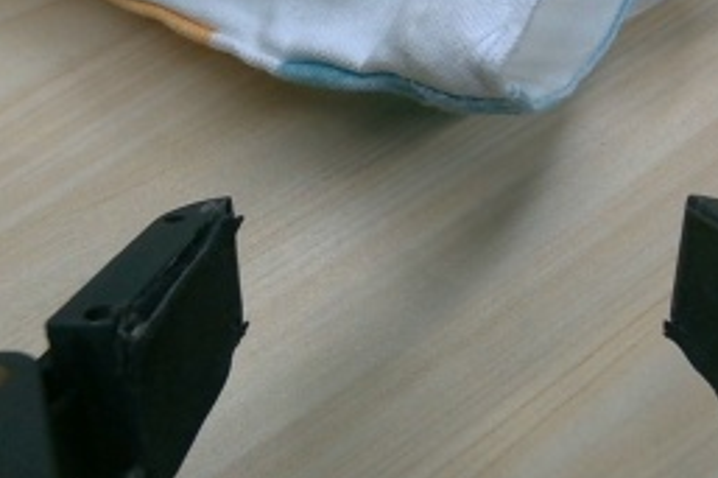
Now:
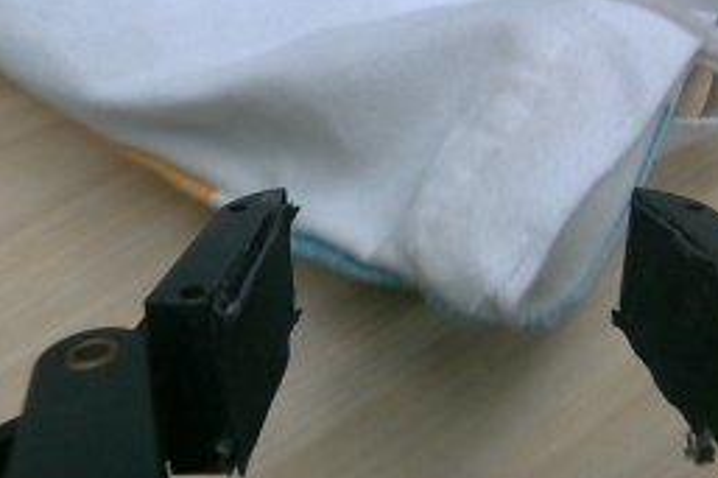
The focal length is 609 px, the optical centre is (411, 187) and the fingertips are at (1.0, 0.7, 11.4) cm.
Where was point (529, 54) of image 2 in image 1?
out of view
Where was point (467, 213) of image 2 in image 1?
[453, 0]
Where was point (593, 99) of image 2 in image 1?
out of view
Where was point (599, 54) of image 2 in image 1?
out of view
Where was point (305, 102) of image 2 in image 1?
out of view
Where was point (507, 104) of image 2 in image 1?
out of view
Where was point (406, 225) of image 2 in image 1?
[397, 24]
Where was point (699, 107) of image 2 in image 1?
out of view
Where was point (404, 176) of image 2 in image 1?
out of view
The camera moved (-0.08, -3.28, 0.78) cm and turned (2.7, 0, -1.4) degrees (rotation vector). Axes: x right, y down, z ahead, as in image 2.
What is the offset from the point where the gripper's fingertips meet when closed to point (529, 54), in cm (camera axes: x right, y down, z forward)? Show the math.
Same point in image 1: out of view, so can't triangulate
Estimated depth ≈ 13.1 cm
Right of the camera = (x − centre x) × depth / focal length = (529 − 411) × 13.1 / 609 = 2.5 cm
Down from the camera = (y − centre y) × depth / focal length = (54 − 187) × 13.1 / 609 = -2.9 cm
From the fingertips = (right, down, depth) − fingertips = (2.5, -2.9, 13.1) − (1.0, 0.7, 11.4) = (1.5, -3.6, 1.7) cm
Between the fingers? no
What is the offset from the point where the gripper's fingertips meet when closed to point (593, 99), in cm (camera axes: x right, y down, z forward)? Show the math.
Same point in image 1: out of view, so can't triangulate
Estimated depth ≈ 12.8 cm
Right of the camera = (x − centre x) × depth / focal length = (593 − 411) × 12.8 / 609 = 3.8 cm
Down from the camera = (y − centre y) × depth / focal length = (99 − 187) × 12.8 / 609 = -1.8 cm
From the fingertips = (right, down, depth) − fingertips = (3.8, -1.8, 12.8) − (1.0, 0.7, 11.4) = (2.8, -2.5, 1.4) cm
Between the fingers? no
